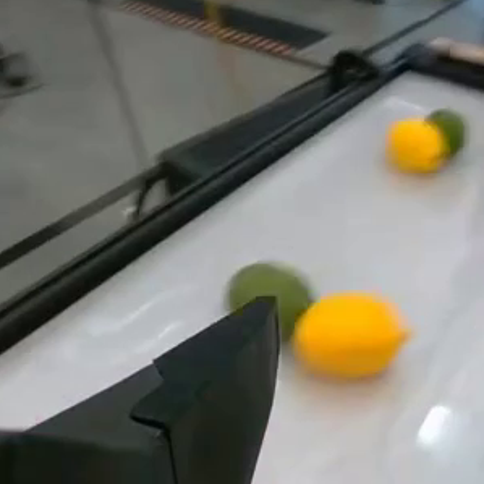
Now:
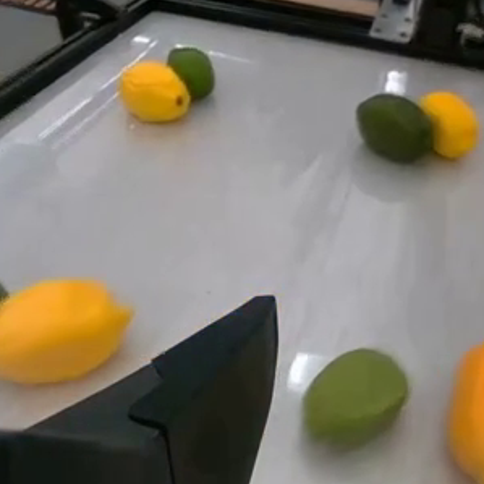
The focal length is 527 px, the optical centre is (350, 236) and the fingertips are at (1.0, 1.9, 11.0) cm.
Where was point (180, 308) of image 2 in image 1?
[440, 338]
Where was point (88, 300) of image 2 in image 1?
[381, 316]
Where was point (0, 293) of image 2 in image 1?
[310, 296]
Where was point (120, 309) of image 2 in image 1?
[401, 329]
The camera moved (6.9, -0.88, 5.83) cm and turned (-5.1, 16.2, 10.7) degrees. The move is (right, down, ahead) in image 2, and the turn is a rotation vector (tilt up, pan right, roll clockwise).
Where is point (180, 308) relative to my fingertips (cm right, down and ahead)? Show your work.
Match in image 1: (440, 338)
Lens distortion: small
Corrected for the turn = (440, 338) rotated by (5.1, -16.2, -10.7) degrees = (303, 285)
Disparity in x = 303 - 180 = 123 px
Pixels from centre = 303 - 350 = -47 px
Depth = (focal length × move right - pixels from centre × move ahead) / disparity = (527 × 6.9 - (-47) × 5.83) / 123 = (3636.3 - (-274.01)) / 123 = 3910.31 / 123 = 31.8 cm
Right of the camera = (x - centre x) × depth / focal length = (180 - 350) × 31.8 / 527 = -10.3 cm
Down from the camera = (y - centre y) × depth / focal length = (308 - 236) × 31.8 / 527 = 4.3 cm
From the fingertips = (right, down, depth) - fingertips = (-10.3, 4.3, 31.8) - (1.0, 1.9, 11.0) = (-11.3, 2.4, 20.8) cm
Between the fingers? no
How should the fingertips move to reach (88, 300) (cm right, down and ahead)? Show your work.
Match in image 1: (381, 316)
Lens distortion: small
Corrected for the turn = (381, 316) rotated by (5.1, -16.2, -10.7) degrees = (241, 276)
Disparity in x = 241 - 88 = 153 px
Pixels from centre = 241 - 350 = -109 px
Depth = (focal length × move right - pixels from centre × move ahead) / disparity = (527 × 6.9 - (-109) × 5.83) / 153 = (3636.3 - (-635.47)) / 153 = 4271.77 / 153 = 27.9 cm
Right of the camera ≈ -14.0 cm
Down from the camera ≈ 3.4 cm
From the fingertips = (right, down, depth) - fingertips = (-14.0, 3.4, 27.9) - (1.0, 1.9, 11.0) = (-15.0, 1.5, 16.9) cm
Between the fingers? no
